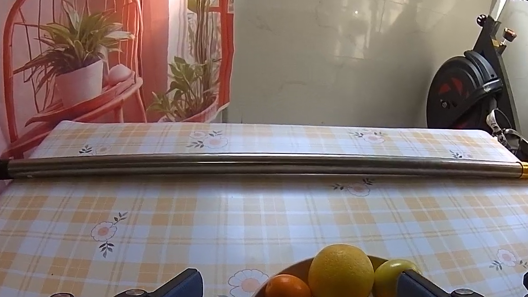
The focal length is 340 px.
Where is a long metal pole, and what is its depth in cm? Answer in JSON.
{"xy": [120, 164], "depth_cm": 39.8}
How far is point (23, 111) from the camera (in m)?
0.50
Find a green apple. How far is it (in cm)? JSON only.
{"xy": [388, 272], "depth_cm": 27.4}
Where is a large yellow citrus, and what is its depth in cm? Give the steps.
Location: (340, 276)
Edges: (311, 264), (371, 290)
Size in the image = sqrt((371 - 311)**2 + (290 - 264)**2) = 65 px
Actual size ~ 5.4 cm
Distance = focal length * actual size / size in the image = 340 * 5.4 / 65 = 28.2 cm
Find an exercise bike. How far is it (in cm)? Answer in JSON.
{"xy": [471, 93], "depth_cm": 116.5}
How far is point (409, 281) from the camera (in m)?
0.13
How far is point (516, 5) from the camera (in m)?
1.12
